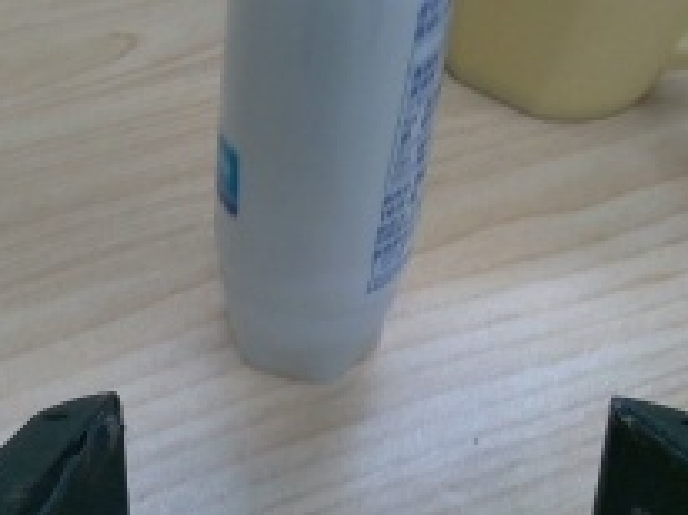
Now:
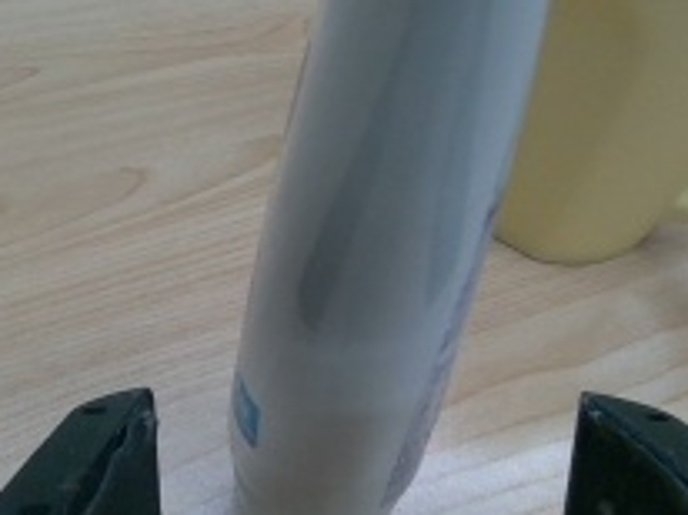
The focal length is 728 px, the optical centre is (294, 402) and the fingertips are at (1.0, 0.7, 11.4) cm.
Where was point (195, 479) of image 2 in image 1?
[180, 311]
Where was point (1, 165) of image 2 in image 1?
out of view
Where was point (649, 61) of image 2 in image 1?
out of view
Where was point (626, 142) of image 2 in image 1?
out of view
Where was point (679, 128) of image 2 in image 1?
out of view
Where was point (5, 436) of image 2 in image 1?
out of view
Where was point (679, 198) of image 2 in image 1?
[678, 44]
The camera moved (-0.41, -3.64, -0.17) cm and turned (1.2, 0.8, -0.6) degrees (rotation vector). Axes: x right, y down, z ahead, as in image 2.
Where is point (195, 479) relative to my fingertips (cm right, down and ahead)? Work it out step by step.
Same point in image 1: (180, 311)
Lens distortion: small
Corrected for the turn = (180, 311) rotated by (-1.2, -0.8, 0.6) degrees = (171, 325)
Shift in y = 325 - 479 = -154 px
Pixels from centre = 325 - 402 = -77 px
Depth = (focal length * move down - pixels from centre * move ahead) / shift = (728 * (-3.64) - (-77) * (-0.17)) / (-154) = (-2649.92 - 13.09) / (-154) = -2663.01 / (-154) = 17.3 cm
Right of the camera = (x - centre x) * depth / focal length = (195 - 294) * 17.3 / 728 = -2.4 cm
Down from the camera = (y - centre y) * depth / focal length = (479 - 402) * 17.3 / 728 = 1.8 cm
From the fingertips = (right, down, depth) - fingertips = (-2.4, 1.8, 17.3) - (1.0, 0.7, 11.4) = (-3.4, 1.1, 5.9) cm
Would closing now pinch that exact spot? no
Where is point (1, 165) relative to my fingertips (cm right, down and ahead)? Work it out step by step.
Same point in image 1: out of view, so can't triangulate
Depth by eye ≈ 22.1 cm
Right of the camera = (x - centre x) * depth / focal length = (1 - 294) * 22.1 / 728 = -8.9 cm
Down from the camera = (y - centre y) * depth / focal length = (165 - 402) * 22.1 / 728 = -7.2 cm
From the fingertips = (right, down, depth) - fingertips = (-8.9, -7.2, 22.1) - (1.0, 0.7, 11.4) = (-9.9, -7.9, 10.7) cm
Would closing now pinch that exact spot? no
